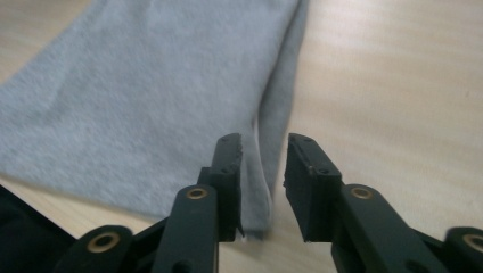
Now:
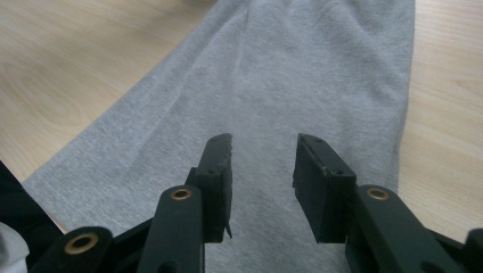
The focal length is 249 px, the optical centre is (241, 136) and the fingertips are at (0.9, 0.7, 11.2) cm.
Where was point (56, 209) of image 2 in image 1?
out of view
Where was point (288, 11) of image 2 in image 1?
out of view
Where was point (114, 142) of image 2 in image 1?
[35, 89]
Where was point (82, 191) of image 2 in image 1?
[5, 137]
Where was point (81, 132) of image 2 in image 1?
[1, 84]
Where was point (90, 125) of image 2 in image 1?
[10, 78]
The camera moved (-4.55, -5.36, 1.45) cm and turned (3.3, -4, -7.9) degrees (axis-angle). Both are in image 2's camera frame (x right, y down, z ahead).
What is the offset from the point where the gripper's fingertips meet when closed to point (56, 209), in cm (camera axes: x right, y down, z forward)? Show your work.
Same point in image 1: out of view, so can't triangulate
Estimated depth ≈ 17.6 cm
Right of the camera ≈ -13.2 cm
Down from the camera ≈ 5.3 cm
From the fingertips = (right, down, depth) − fingertips = (-13.2, 5.3, 17.6) − (0.9, 0.7, 11.2) = (-14.1, 4.6, 6.4) cm
Between the fingers? no
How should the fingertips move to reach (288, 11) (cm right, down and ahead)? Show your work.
Same point in image 1: out of view, so can't triangulate
Estimated depth ≈ 26.9 cm
Right of the camera ≈ 5.2 cm
Down from the camera ≈ -13.6 cm
From the fingertips = (right, down, depth) − fingertips = (5.2, -13.6, 26.9) − (0.9, 0.7, 11.2) = (4.3, -14.3, 15.7) cm
Between the fingers? no
